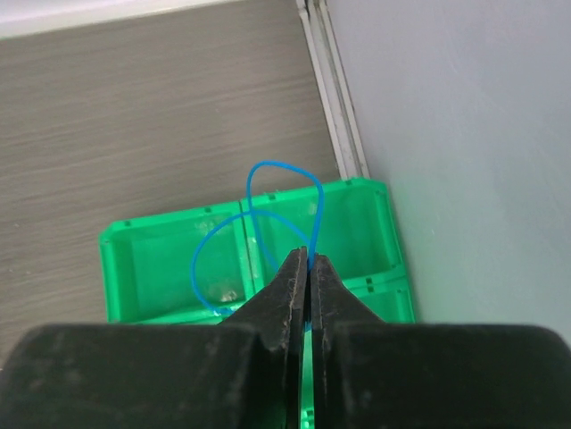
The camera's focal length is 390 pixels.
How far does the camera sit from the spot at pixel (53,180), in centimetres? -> Around 53.2 centimetres
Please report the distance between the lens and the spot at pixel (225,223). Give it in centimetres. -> Around 48.9 centimetres
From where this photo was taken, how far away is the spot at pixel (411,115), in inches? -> Around 14.3 inches
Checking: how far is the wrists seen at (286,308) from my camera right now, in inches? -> Around 3.5 inches
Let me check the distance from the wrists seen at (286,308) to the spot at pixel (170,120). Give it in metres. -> Around 0.504 metres
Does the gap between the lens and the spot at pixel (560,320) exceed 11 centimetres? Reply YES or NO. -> YES
